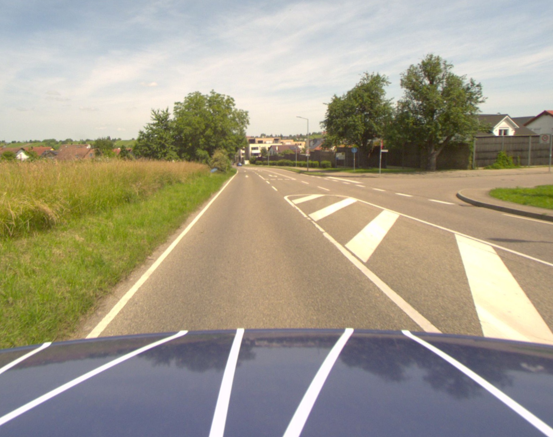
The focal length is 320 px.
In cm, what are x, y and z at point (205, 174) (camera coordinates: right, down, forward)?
(-647, -396, 2806)

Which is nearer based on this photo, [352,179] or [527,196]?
[527,196]

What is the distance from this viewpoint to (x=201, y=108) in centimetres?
4468

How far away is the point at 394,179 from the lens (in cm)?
2982

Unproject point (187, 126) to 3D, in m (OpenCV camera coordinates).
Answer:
(-12.42, -12.59, 41.88)

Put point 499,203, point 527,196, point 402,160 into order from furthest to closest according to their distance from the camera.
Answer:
point 402,160 → point 527,196 → point 499,203

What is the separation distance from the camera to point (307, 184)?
79.1 feet

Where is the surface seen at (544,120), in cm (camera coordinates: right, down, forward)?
(4172, -1581, 5398)

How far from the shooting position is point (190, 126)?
4279 cm

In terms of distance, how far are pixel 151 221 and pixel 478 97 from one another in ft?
110

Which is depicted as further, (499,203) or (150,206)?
(499,203)

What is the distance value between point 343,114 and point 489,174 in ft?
53.4

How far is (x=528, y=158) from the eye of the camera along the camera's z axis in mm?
34496

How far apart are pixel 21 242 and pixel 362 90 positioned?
43064mm

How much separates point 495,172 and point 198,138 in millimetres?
32885

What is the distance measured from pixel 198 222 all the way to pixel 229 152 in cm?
3591

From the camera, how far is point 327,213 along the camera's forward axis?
35.1ft

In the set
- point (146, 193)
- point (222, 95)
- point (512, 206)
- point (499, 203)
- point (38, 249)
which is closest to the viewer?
point (38, 249)

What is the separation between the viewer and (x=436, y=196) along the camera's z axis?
16839 mm

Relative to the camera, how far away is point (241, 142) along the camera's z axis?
44578mm

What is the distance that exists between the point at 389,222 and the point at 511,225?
3167mm

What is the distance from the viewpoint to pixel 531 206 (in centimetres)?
1185

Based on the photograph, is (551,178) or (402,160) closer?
(551,178)
